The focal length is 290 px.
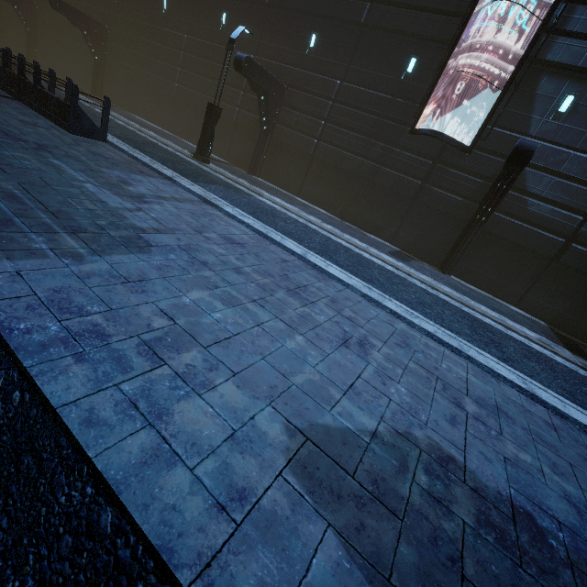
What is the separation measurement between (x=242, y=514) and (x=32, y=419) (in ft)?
4.81

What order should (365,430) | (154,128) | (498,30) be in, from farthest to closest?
1. (154,128)
2. (498,30)
3. (365,430)

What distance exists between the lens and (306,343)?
3.58 metres

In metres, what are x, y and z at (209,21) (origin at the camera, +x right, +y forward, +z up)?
(-5.20, 18.17, 16.84)

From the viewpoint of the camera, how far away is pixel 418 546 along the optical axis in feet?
6.36

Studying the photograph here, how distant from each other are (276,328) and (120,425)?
1993mm

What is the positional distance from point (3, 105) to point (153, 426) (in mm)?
11465

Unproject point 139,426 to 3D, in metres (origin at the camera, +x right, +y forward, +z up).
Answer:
(-1.00, 1.92, -0.87)

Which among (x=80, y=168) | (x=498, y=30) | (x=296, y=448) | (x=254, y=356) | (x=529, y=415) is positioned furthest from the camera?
(x=498, y=30)

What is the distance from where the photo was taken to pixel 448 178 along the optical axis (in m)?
12.9

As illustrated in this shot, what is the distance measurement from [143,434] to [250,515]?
0.83 m

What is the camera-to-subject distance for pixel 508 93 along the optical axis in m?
11.3

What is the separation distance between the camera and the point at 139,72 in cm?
2175

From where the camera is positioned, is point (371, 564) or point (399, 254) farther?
point (399, 254)

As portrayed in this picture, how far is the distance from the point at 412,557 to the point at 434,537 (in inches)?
11.0

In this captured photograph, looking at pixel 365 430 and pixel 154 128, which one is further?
pixel 154 128

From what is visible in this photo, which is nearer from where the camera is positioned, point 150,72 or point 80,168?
point 80,168

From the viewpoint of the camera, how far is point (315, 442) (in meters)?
2.34

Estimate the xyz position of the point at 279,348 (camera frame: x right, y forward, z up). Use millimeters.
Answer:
(-158, 3262, -617)

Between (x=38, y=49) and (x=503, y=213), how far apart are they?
42914 mm

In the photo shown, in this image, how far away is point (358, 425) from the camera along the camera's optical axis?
8.87ft

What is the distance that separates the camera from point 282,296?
14.7ft

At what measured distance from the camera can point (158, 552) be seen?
4.67 feet
